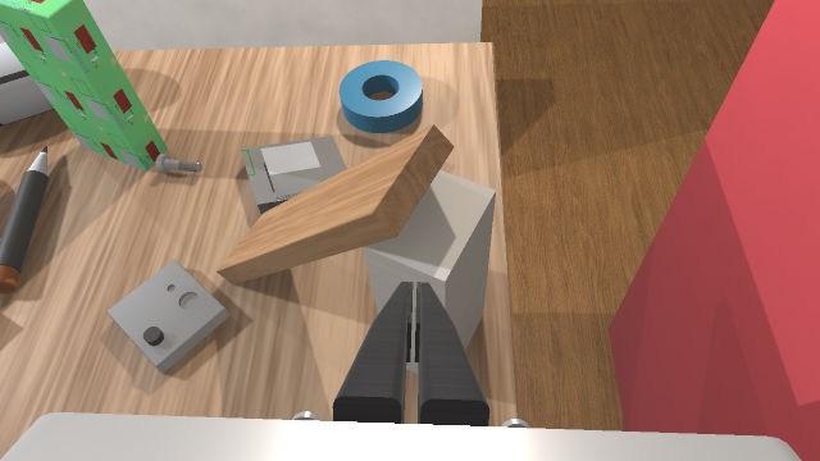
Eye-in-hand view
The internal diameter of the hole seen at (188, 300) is 13 mm.
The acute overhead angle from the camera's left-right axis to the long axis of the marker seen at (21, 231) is 83 degrees.
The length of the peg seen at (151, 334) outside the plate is 6 mm.
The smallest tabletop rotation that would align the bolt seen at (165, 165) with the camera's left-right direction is 12 degrees.
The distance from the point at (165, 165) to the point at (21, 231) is 113 mm.
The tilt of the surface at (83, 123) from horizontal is 90 degrees.
